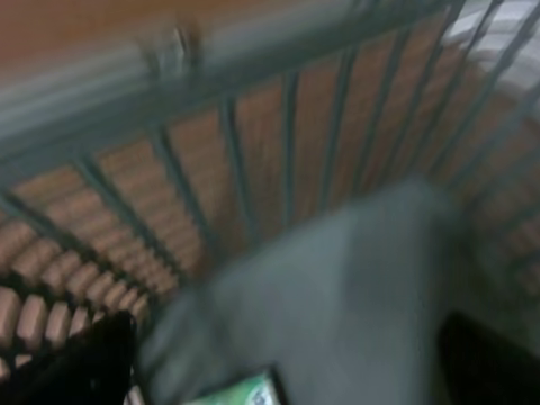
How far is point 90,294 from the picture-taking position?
261mm

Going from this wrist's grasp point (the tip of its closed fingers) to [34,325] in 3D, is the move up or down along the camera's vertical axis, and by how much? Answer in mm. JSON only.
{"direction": "down", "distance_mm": 38}

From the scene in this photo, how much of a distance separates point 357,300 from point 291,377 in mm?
93

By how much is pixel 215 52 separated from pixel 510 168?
279 mm

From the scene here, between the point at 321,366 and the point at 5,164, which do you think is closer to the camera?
the point at 5,164

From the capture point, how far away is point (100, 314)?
0.918 ft

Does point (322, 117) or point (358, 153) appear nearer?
point (322, 117)

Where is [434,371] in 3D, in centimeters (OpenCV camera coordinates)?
(14.8, 15.2, 32.1)

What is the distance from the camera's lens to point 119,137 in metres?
0.169

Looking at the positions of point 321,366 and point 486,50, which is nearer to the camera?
point 486,50

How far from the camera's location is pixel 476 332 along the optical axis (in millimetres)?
77

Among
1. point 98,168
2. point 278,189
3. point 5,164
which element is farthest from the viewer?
point 278,189

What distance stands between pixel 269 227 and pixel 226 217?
0.201 feet

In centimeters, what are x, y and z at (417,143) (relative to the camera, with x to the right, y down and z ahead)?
(13.8, -5.5, 33.5)

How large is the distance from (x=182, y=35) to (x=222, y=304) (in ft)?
0.851

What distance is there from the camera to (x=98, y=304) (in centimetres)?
27.4

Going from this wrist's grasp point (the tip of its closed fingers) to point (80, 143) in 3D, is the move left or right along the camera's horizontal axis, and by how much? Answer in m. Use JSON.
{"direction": "left", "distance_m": 0.085}

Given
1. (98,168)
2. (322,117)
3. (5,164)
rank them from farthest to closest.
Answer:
1. (322,117)
2. (98,168)
3. (5,164)

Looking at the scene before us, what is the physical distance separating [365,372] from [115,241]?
0.789 feet

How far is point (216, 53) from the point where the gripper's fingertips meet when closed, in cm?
12.1

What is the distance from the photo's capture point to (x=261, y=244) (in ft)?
1.171

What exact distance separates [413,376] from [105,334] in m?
0.317

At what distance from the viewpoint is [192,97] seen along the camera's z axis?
0.170 metres

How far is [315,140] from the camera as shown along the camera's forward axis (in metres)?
0.250

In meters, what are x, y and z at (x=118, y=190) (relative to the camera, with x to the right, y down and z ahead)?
(-0.081, -0.006, 0.198)

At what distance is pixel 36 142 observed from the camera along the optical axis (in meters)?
0.152

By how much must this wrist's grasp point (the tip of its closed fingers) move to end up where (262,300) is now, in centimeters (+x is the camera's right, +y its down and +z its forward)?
(-1.0, 6.1, 25.7)
